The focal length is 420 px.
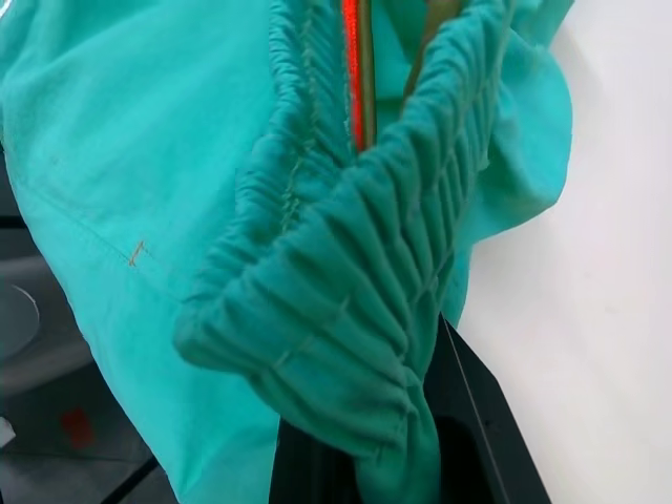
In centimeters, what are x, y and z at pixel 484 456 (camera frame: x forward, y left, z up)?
(5.5, -2.1, -2.7)

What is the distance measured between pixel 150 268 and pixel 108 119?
6.1 cm

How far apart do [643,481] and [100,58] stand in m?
0.298

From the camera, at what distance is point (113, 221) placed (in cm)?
13.2

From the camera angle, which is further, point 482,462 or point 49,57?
point 49,57

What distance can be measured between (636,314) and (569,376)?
0.047 meters

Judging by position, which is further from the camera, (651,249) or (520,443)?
(651,249)

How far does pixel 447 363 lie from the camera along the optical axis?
0.222 feet

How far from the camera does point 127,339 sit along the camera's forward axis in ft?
0.420

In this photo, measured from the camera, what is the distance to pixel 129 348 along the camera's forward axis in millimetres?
128

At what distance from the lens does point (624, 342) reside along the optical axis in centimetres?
19.9

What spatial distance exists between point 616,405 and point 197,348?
216 mm

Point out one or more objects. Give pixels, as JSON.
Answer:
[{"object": "orange drawstring", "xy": [351, 64]}]

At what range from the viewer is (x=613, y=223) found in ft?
0.659

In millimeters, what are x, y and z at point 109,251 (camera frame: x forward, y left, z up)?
(130, 70, 0)

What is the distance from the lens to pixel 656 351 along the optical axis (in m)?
0.201

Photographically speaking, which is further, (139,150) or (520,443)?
(139,150)

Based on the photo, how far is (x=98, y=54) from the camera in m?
0.149
